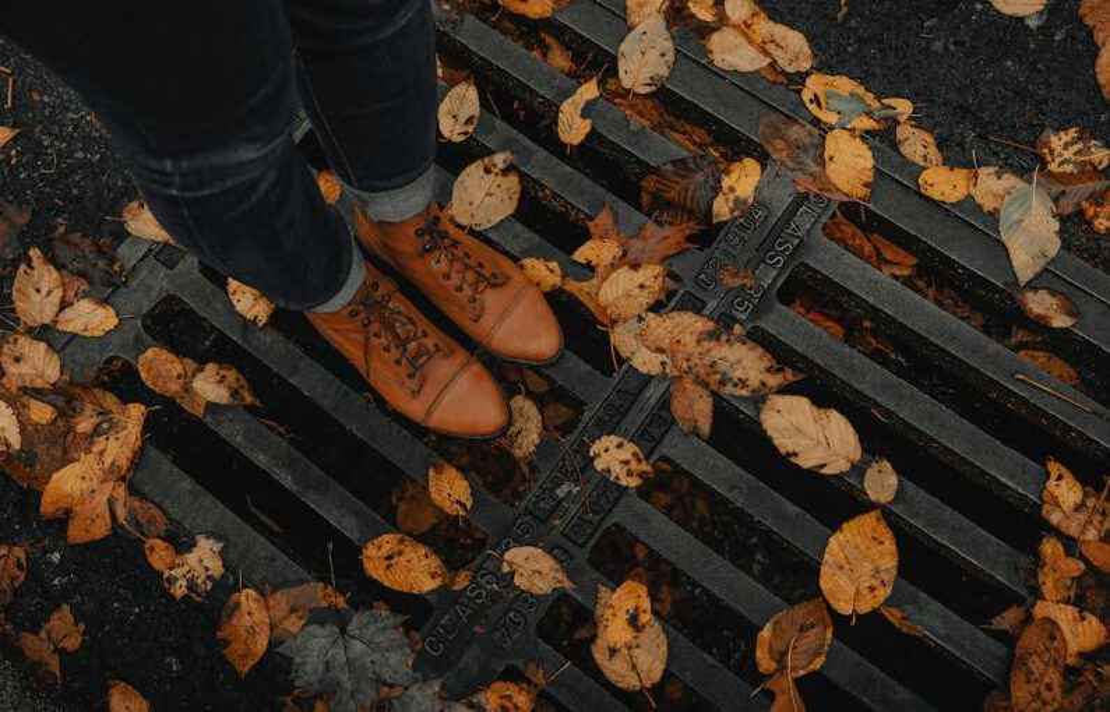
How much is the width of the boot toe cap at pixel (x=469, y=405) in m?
Approx. 0.075 m.

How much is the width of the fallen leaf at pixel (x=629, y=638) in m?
Approx. 0.066 m.

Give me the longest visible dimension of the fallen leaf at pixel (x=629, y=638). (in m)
Approx. 0.096 m.

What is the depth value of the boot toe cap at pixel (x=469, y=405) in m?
Approx. 1.004 m.

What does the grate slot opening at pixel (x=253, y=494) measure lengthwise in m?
Approx. 0.405 m.

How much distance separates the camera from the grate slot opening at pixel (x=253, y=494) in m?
Approx. 1.070 m.

